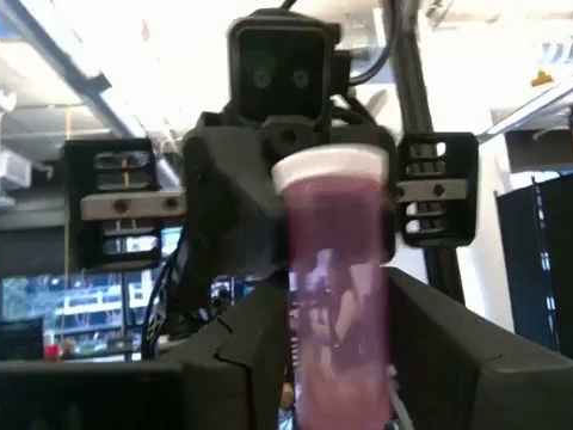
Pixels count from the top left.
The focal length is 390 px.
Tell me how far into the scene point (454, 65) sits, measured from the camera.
10.2 feet.
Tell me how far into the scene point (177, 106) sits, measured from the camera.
12.5 feet.
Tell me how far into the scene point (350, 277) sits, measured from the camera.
0.3 feet.
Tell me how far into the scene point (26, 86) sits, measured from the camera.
11.2 feet.
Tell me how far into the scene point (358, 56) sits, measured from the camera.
9.3 feet.
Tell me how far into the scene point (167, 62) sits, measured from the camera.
10.6 feet.
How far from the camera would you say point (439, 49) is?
9.8 feet.
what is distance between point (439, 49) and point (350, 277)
11.2 feet.
